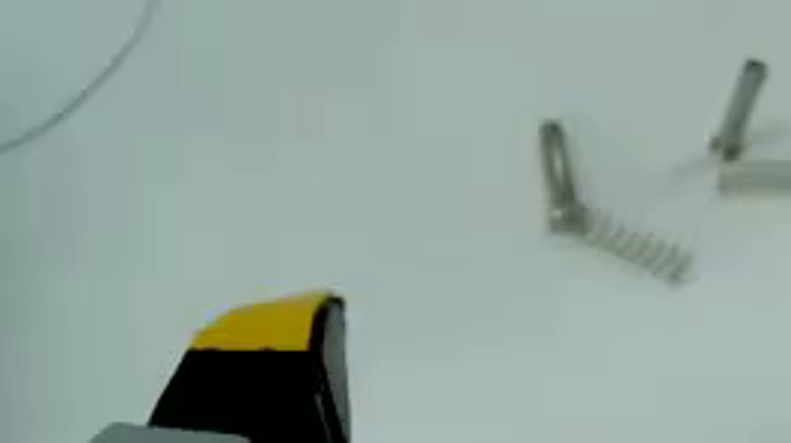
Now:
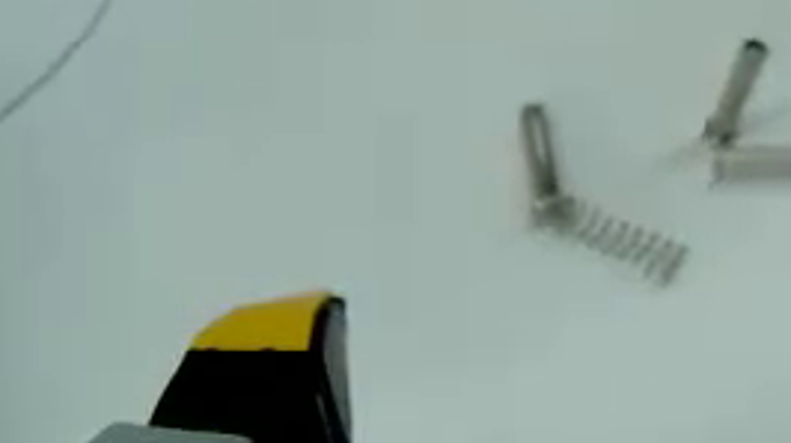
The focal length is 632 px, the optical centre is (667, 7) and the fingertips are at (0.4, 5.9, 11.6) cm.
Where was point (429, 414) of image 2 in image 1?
[441, 416]
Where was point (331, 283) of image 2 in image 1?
[332, 285]
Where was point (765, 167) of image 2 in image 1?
[768, 180]
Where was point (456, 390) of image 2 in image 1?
[475, 383]
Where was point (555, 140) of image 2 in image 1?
[571, 154]
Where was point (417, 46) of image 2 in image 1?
[441, 68]
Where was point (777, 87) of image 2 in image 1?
[778, 104]
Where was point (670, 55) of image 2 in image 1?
[678, 75]
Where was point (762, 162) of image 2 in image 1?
[765, 174]
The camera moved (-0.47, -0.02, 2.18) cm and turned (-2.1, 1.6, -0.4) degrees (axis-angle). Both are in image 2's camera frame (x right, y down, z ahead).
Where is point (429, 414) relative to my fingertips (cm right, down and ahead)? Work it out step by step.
Match in image 1: (441, 416)
Lens distortion: too large to triangulate
Depth by eye ≈ 16.9 cm
Right of the camera ≈ -8.0 cm
Down from the camera ≈ 13.7 cm
Offset = (right, down, depth) − fingertips = (-8.0, 13.7, 16.9) − (0.4, 5.9, 11.6) = (-8.4, 7.8, 5.3) cm
Would the fingertips close on that exact spot? no
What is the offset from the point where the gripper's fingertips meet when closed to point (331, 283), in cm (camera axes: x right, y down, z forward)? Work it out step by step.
Match in image 1: (332, 285)
Lens distortion: too large to triangulate
Depth by eye ≈ 19.6 cm
Right of the camera ≈ -12.6 cm
Down from the camera ≈ 10.3 cm
Offset = (right, down, depth) − fingertips = (-12.6, 10.3, 19.6) − (0.4, 5.9, 11.6) = (-13.0, 4.4, 8.0) cm
Would the fingertips close on that exact spot? no
